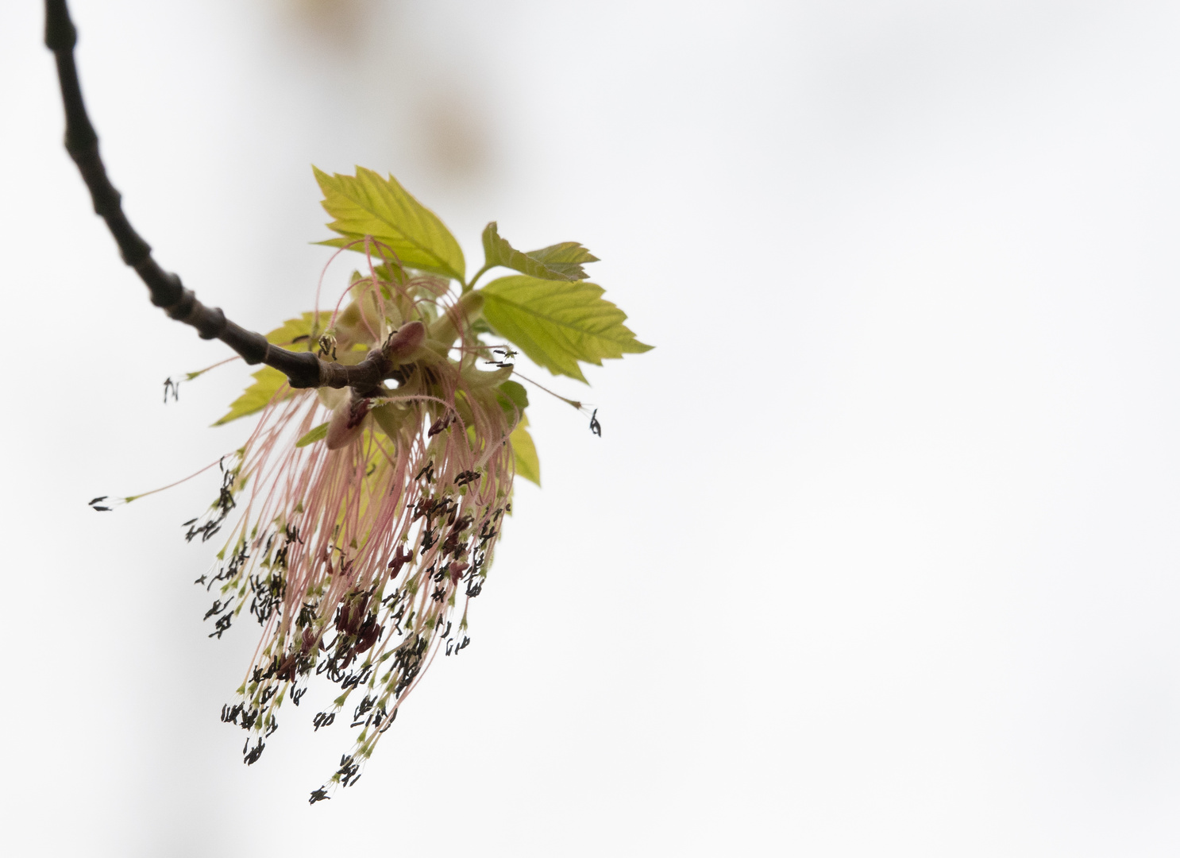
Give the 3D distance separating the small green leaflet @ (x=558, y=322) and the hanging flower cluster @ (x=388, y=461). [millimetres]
About 30 millimetres

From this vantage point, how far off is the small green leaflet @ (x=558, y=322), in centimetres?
About 13.7 centimetres

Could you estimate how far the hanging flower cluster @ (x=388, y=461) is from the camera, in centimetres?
About 13.9 centimetres

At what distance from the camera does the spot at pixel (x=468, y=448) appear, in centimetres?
About 13.2 centimetres

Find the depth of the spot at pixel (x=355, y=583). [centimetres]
About 13.1 centimetres

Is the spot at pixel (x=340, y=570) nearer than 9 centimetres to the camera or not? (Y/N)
N

